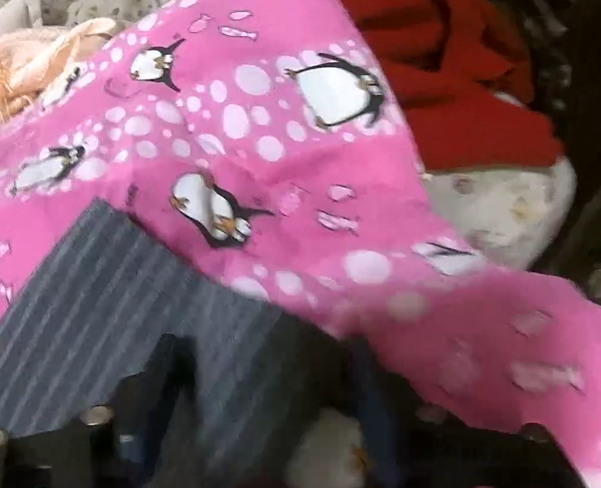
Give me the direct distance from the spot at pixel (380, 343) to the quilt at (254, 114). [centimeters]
14.4 centimeters.
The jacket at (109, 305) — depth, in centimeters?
12.0 centimeters.
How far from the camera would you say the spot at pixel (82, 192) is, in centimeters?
16.3 centimeters.
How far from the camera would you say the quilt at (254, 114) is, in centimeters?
19.9 centimeters.
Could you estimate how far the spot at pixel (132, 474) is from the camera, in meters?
0.057 meters.
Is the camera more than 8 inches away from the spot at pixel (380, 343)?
No.
